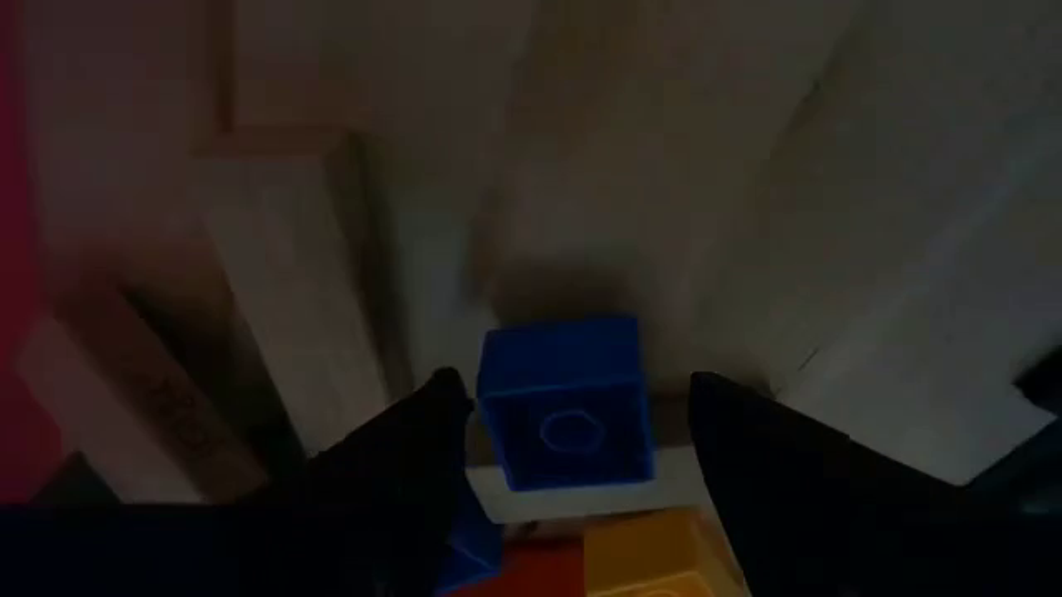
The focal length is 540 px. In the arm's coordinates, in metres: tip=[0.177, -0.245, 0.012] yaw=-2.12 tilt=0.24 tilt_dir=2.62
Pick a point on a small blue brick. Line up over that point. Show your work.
Small blue brick: at (561, 413)
Going straight down, the gripper lands at: (584, 396)
Gap right in the picture ≈ -0.005 m
Gap up in the picture ≈ -0.002 m
Picture right, in the arm's axes = (cos(yaw), sin(yaw)) = (cos(-2.12), sin(-2.12)) = (-0.522, -0.853)
Picture up, in the arm's axes = (-sin(yaw), cos(yaw)) = (0.853, -0.522)
Move = gap right × picture right + gap up × picture up = -0.005 × (-0.522, -0.853) + (-0.002) × (0.853, -0.522) = (0.001, 0.005) m
Goal = tip + move = (0.177, -0.245) + (0.001, 0.005) = (0.178, -0.240) m
Distance to move = √(0.001² + 0.005²) = 0.005 m
Lined up already (within 0.02 m)? 0.005 < 0.02, so yes
